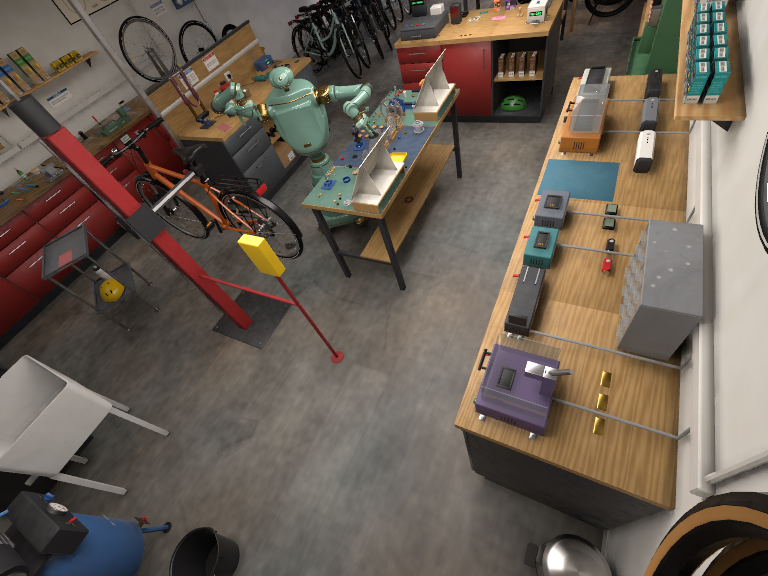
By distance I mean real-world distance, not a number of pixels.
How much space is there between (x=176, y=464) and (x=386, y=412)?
4.949 feet

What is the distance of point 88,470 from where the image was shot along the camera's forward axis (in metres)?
2.646

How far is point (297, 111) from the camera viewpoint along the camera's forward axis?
8.569 feet

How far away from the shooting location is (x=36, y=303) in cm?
386.2

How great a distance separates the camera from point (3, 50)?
3718mm

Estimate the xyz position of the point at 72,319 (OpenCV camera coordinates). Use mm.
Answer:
(-3211, 325, 3753)

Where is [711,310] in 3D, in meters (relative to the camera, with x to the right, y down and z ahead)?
(1.023, 0.070, 1.137)

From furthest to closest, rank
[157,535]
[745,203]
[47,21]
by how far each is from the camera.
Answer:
[47,21] → [157,535] → [745,203]

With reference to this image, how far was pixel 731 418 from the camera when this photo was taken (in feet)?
2.915

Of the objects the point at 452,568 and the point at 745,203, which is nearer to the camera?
the point at 745,203

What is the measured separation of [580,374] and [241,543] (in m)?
2.089

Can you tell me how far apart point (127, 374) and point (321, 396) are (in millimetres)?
1843

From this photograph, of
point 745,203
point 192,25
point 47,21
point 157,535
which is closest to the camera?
point 745,203

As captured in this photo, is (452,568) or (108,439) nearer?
(452,568)

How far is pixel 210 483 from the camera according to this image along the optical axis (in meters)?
2.374

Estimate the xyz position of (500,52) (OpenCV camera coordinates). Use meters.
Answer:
(1.185, -2.394, 3.701)

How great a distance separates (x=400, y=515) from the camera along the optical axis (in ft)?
6.601

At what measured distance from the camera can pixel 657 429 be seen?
1.203m

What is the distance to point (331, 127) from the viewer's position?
4927 mm

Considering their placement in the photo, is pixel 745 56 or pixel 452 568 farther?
pixel 452 568

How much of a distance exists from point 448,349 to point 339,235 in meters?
1.637

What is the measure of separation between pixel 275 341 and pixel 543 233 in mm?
2163

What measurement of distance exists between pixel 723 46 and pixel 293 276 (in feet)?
9.858
